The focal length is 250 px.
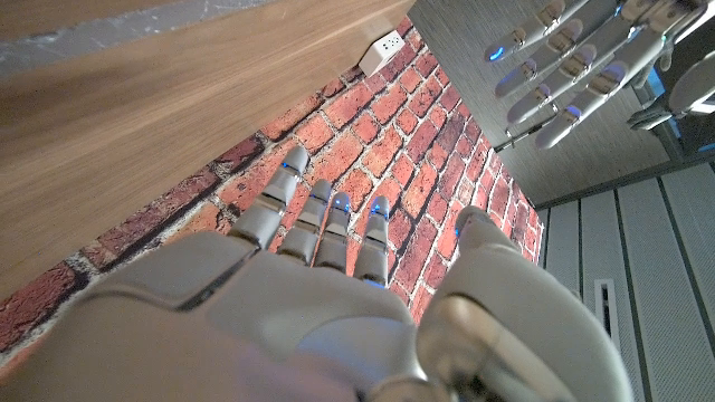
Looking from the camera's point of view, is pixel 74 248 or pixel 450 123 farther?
pixel 450 123

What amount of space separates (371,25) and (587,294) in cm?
168.7

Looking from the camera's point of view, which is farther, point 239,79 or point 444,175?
point 444,175

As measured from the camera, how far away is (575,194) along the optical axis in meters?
1.845

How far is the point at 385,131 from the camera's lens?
0.642 meters

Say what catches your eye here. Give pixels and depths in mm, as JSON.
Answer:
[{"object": "power strip", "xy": [383, 50], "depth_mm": 615}]

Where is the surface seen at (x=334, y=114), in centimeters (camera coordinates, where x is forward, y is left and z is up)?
(56.8, 6.2, 20.1)

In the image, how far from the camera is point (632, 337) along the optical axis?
113.4 centimetres

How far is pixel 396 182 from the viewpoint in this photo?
0.603 meters

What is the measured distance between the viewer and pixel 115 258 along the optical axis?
0.304 meters

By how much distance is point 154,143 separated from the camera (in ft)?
0.816

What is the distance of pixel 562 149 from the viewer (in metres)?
1.694

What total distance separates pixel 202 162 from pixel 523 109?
0.404m

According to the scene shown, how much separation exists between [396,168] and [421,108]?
25.0 centimetres

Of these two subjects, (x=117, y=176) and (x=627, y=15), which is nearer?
(x=627, y=15)

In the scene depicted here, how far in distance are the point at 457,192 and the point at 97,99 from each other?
2.363 ft

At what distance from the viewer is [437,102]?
807 mm

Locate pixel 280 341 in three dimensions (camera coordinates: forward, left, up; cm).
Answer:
(5.3, 1.7, -2.6)
